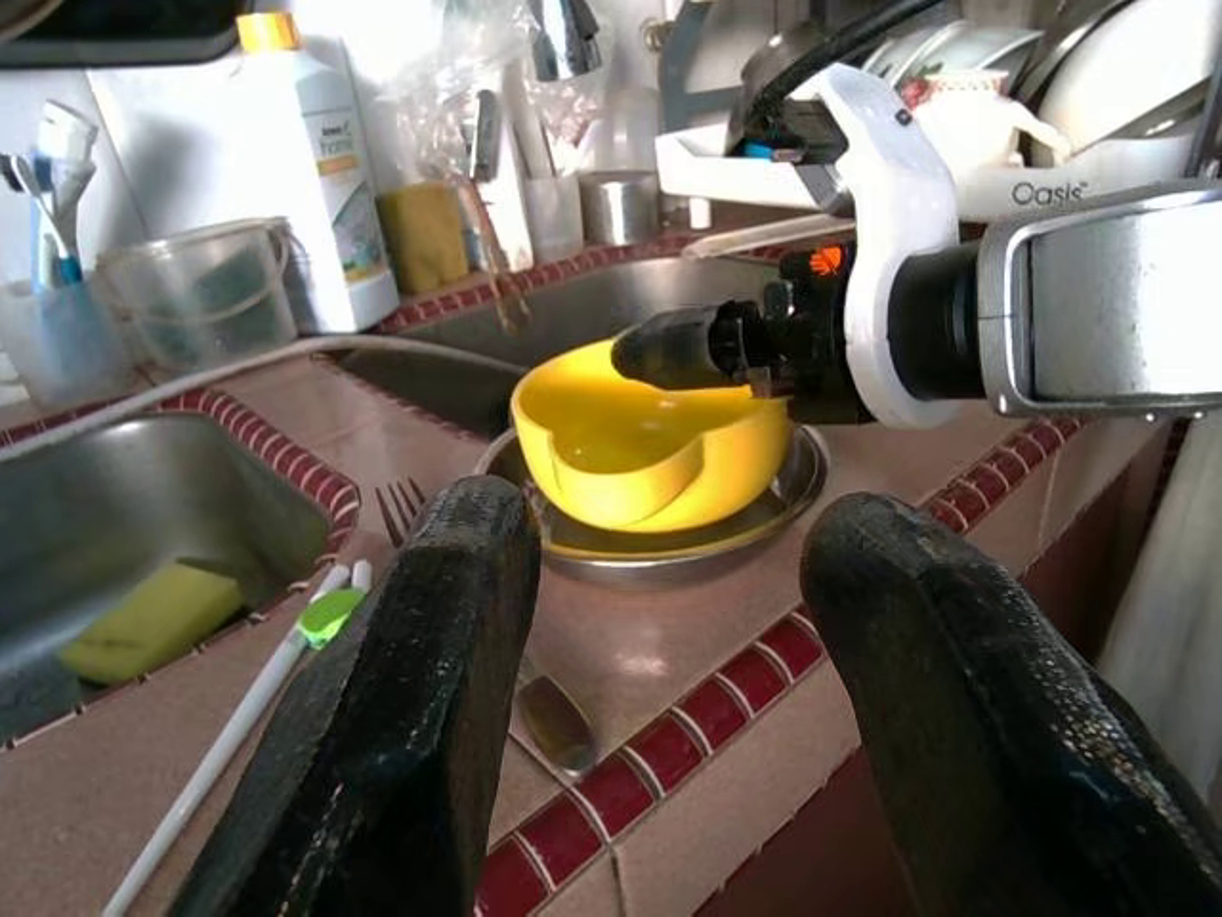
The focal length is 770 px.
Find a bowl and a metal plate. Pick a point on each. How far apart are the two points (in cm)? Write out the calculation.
Bowl: at (613, 434), depth ≈ 32.8 cm
Metal plate: at (621, 558), depth ≈ 26.9 cm
Gap in the image plane ≈ 4.5 cm
Depth gap = 32.8 - 26.9 = 5.9 cm
Straight-line distance = sqrt(gap in the image plane^2 + depth gap^2) = sqrt(4.5^2 + 5.9^2) = 7.4 cm
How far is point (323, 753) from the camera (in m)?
0.06
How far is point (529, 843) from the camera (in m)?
0.20
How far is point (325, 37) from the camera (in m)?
0.63
